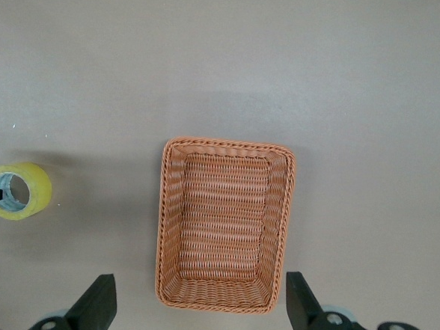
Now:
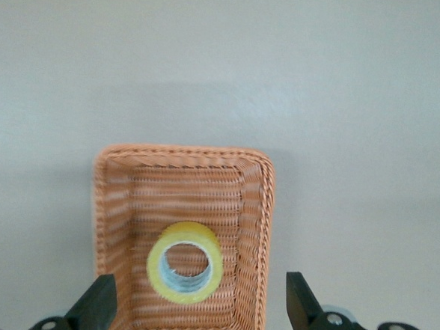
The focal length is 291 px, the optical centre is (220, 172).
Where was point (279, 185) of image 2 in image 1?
[298, 174]
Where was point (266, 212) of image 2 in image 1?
[288, 192]
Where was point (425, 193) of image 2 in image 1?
[415, 187]
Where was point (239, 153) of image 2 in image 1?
[270, 147]
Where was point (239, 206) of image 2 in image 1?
[266, 188]
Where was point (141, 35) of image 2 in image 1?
[200, 55]
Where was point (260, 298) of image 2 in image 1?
[279, 258]
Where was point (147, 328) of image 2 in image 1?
[190, 278]
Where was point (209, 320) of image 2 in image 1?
[237, 276]
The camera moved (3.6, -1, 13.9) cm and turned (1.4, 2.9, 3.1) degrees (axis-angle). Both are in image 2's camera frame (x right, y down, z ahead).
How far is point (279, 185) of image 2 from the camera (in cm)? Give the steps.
In image 1: (298, 174)
Lens distortion: small
With the camera's turn undone = (298, 174) rotated by (-1.4, -2.9, -3.1) degrees = (283, 177)
Parallax in y = 177 - 185 = -8 px, too small to triangulate
Depth by eye ≈ 45.4 cm
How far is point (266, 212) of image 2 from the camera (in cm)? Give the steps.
In image 1: (288, 192)
Lens distortion: small
With the camera's turn undone = (288, 192) rotated by (-1.4, -2.9, -3.1) degrees = (274, 196)
Parallax in y = 196 - 212 = -16 px
Pixels from centre = 196 - 172 = 24 px
Depth = (focal length * move down - pixels from centre * move ahead) / parallax = (291 * (-1) - 24 * 13.9) / (-16) = (-291 - 333.6) / (-16) = -624.6 / (-16) = 39.0 cm
